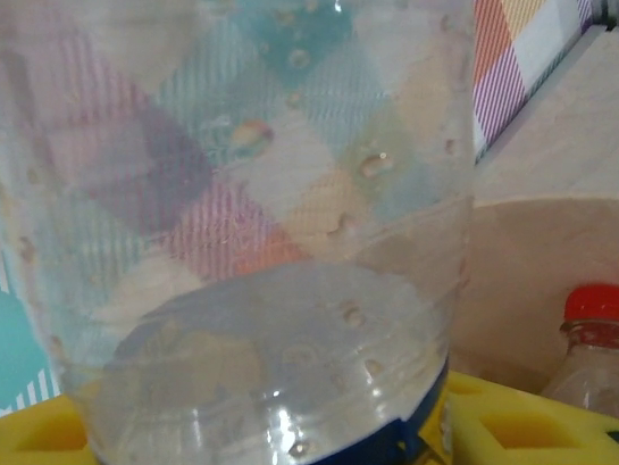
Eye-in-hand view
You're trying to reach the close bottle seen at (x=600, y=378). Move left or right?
right

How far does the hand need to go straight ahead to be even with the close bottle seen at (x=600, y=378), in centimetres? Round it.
8

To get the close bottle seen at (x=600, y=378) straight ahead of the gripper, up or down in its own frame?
down

